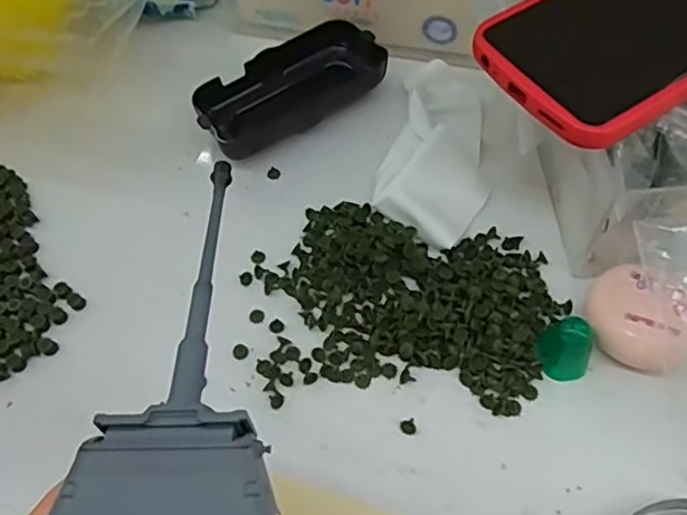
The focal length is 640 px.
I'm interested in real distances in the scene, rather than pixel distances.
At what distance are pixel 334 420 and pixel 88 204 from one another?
0.609 ft

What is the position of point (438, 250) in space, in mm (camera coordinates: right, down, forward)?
(48, -3, 322)

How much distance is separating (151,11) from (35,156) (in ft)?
0.396

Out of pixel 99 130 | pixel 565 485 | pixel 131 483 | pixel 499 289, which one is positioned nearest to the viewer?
pixel 131 483

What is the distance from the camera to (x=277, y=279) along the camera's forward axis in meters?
0.320

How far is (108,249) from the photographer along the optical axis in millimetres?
343

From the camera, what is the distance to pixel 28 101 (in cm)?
39.6

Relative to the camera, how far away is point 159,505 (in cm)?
16.9

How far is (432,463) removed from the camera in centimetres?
27.3

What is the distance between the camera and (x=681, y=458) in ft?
0.864

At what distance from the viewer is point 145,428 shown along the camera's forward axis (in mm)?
182

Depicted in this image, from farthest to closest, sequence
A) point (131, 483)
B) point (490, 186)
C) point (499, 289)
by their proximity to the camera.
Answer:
point (490, 186)
point (499, 289)
point (131, 483)

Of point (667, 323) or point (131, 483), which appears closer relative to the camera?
point (131, 483)

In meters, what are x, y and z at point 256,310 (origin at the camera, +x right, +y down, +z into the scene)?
(-0.042, 0.026, 0.312)

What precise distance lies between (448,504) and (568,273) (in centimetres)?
12.7

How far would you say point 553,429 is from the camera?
0.906 feet

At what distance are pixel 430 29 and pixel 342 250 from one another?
154mm

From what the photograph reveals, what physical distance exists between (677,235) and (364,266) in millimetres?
136

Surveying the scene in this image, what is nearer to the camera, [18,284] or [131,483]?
[131,483]

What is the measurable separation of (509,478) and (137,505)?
160 mm

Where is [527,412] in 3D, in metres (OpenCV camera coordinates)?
(0.081, 0.068, 0.281)

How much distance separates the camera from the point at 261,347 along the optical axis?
0.302 m
